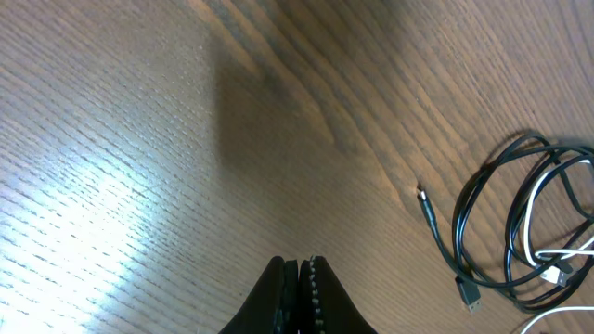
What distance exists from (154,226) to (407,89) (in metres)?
0.181

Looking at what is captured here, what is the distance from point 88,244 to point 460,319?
0.294 meters

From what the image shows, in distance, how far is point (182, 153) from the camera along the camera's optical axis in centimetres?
16.6

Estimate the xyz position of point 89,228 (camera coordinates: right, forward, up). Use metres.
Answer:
(-0.111, 0.158, -0.032)

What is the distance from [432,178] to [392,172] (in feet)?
0.121

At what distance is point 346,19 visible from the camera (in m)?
0.181

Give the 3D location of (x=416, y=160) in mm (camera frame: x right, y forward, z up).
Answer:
(84, 218, 6)

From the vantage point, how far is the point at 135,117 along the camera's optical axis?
0.155 metres

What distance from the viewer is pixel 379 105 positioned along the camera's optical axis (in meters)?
0.199

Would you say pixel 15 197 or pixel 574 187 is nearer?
pixel 15 197

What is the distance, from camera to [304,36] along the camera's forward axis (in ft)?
0.574

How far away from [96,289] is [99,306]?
0.036 feet

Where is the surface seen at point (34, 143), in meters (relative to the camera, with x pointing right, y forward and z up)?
(-0.128, 0.144, 0.012)

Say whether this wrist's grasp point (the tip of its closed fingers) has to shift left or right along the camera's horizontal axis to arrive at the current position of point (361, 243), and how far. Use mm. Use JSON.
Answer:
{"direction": "right", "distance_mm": 45}

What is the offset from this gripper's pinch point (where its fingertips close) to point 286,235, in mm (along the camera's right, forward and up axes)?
(-8, 100, -10)

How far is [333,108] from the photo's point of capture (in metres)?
0.189

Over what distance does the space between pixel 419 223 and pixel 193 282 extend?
16.5cm

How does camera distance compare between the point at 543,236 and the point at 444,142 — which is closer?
the point at 444,142

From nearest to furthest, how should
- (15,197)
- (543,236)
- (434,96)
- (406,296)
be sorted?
(15,197) → (434,96) → (406,296) → (543,236)

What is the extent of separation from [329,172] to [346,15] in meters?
0.096

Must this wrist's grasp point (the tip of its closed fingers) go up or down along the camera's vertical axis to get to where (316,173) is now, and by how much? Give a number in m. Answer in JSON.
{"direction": "up", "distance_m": 0.030}

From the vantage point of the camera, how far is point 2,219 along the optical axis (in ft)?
0.477

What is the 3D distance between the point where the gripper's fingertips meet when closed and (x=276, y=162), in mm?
97

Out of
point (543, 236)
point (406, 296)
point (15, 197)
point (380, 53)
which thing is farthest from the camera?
point (543, 236)

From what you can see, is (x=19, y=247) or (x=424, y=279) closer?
(x=19, y=247)

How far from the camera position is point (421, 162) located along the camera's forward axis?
0.220 m

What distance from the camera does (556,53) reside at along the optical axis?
242 millimetres
